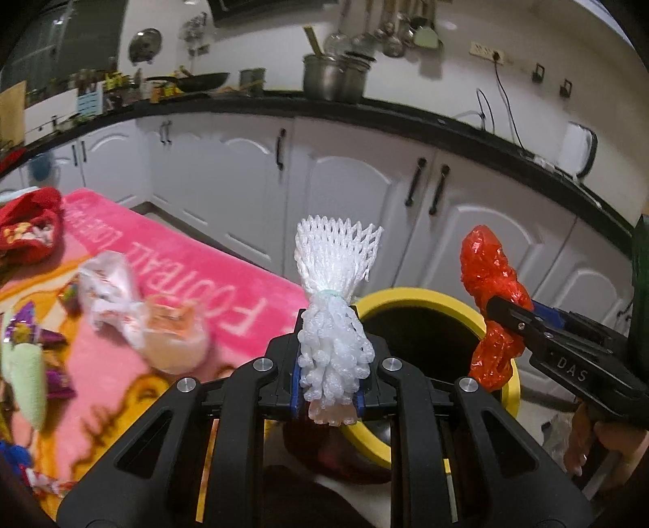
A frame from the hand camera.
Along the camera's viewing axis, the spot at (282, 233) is eighty-five centimetres out.
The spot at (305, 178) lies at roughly seventy centimetres from the camera.
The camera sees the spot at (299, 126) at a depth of sixty-two centimetres.
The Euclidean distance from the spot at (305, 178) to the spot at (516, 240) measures fifty-nine centimetres.
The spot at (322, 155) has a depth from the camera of sixty-three centimetres.
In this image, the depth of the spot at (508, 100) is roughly sixty-four centimetres.
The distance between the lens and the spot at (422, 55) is seventy-four centimetres.
